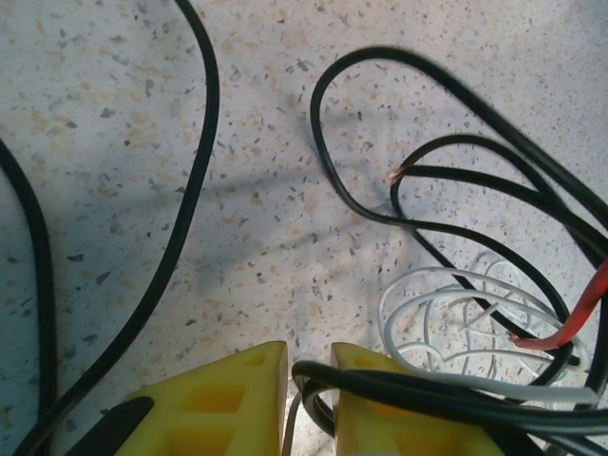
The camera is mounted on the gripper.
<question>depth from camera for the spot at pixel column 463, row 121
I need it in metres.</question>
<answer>about 0.180 metres</answer>
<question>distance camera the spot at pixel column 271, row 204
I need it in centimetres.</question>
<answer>about 11.9 centimetres</answer>
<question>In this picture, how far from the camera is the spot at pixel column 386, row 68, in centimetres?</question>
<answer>about 15.3 centimetres</answer>
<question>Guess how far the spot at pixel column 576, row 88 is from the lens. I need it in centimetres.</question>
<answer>about 26.1 centimetres</answer>
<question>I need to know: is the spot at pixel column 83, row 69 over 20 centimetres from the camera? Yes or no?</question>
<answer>no</answer>
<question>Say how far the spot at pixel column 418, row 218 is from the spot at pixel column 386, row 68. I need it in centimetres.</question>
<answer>about 6.4 centimetres</answer>
